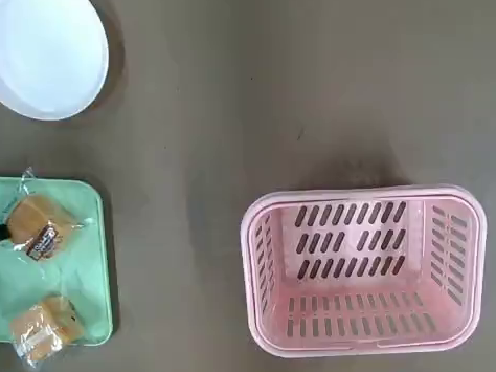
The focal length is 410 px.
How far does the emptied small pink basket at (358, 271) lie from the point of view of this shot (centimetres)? 62.1 centimetres
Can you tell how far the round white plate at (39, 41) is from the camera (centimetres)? 53.8 centimetres
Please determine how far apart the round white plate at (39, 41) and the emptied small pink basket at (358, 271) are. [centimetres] 54.5 centimetres
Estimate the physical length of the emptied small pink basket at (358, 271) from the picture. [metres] 0.272 metres
